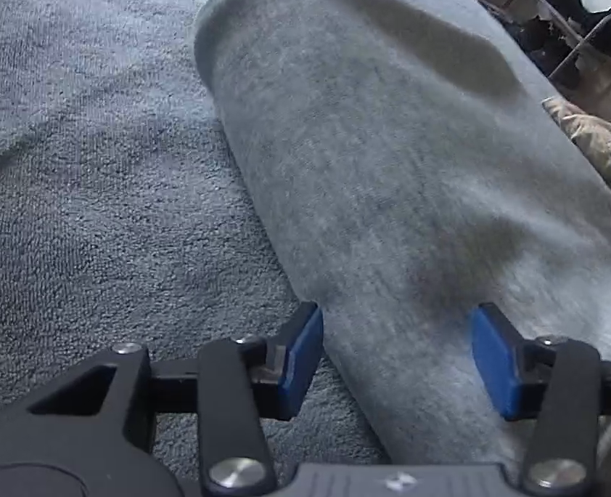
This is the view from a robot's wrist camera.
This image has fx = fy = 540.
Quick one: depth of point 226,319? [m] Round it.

about 0.18 meters

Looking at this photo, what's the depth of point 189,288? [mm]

about 180 millimeters

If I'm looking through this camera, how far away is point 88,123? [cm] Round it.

about 20 centimeters

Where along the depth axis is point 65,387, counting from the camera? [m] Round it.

about 0.09 meters

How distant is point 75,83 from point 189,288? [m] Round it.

about 0.10 meters

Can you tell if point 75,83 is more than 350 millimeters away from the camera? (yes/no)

no

